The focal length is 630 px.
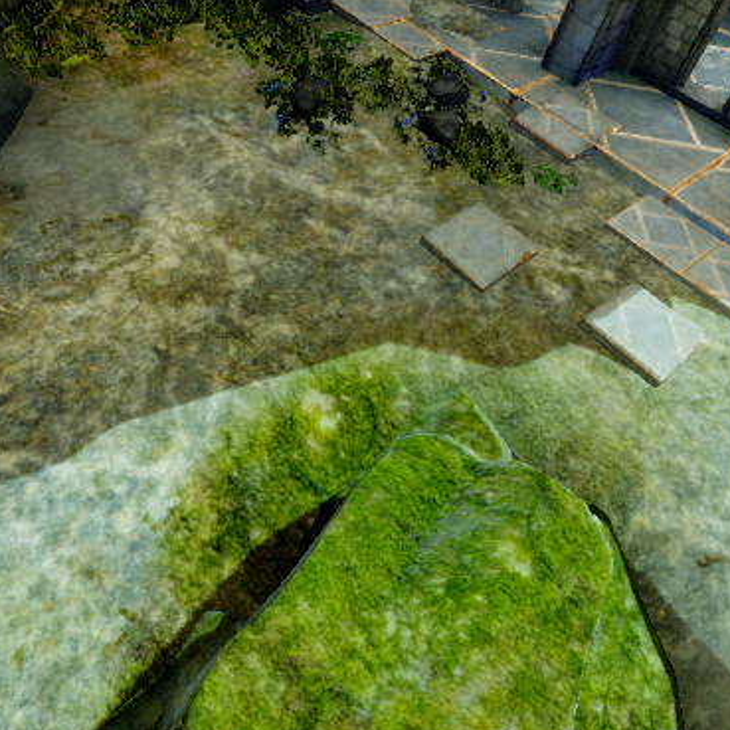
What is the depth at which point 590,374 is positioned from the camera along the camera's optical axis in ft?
22.2

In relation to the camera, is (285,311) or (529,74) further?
(529,74)

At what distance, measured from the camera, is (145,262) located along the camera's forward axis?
7.00 metres

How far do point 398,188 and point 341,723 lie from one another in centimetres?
622

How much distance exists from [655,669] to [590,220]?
5.12 meters

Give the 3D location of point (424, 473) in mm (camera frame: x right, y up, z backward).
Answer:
(463, -842, -5168)

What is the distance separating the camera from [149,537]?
534 cm

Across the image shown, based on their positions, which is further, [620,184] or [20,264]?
[620,184]

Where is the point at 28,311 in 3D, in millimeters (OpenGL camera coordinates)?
(-3485, 573, -6391)

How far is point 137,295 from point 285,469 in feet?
8.36

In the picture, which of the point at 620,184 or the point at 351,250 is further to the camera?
the point at 620,184

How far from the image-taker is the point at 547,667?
392 cm

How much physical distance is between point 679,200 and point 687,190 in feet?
0.96

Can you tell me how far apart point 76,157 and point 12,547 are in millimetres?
5033

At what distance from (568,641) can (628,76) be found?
30.7 feet

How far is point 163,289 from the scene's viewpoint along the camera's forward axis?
681 centimetres

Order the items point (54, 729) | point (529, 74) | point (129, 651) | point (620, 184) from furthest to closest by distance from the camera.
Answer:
point (529, 74), point (620, 184), point (129, 651), point (54, 729)

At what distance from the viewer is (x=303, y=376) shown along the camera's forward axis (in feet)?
21.3

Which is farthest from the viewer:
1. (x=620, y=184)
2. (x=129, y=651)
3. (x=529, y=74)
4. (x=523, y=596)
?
(x=529, y=74)

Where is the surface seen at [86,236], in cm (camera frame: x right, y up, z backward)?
(-323, 151, -709)

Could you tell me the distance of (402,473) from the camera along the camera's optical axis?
16.9 ft

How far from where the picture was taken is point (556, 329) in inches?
278

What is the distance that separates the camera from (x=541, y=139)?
891cm
